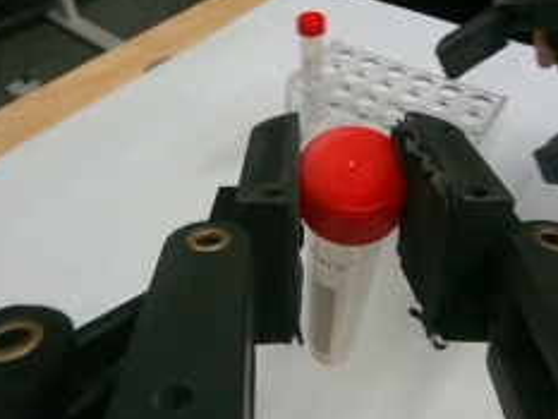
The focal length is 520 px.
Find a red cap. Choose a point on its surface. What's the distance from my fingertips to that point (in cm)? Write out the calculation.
Where the fingertips would meet: at (345, 176), depth ≈ 11.4 cm
Red cap: at (353, 178), depth ≈ 8.6 cm
Ahead = object depth - fingertip depth = 8.6 - 11.4 = -2.8 cm
Right of the fingertips ≈ -0.1 cm
Down from the fingertips ≈ -0.1 cm
Straight-line distance = √(ahead² + right² + down²) = √((-2.8)² + (-0.1)² + (-0.1)²) = 2.8 cm
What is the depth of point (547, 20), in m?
0.272
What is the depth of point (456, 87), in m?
0.410
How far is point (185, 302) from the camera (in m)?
0.057
